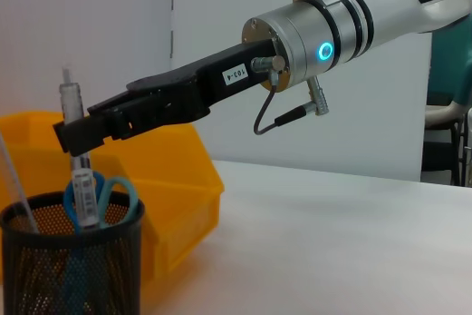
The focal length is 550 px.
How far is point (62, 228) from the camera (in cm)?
36.8
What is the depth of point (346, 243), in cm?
56.0
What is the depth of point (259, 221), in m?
0.61
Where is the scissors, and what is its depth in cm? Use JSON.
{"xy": [104, 185], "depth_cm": 36.0}
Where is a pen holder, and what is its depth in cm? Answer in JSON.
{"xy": [60, 270], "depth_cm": 30.4}
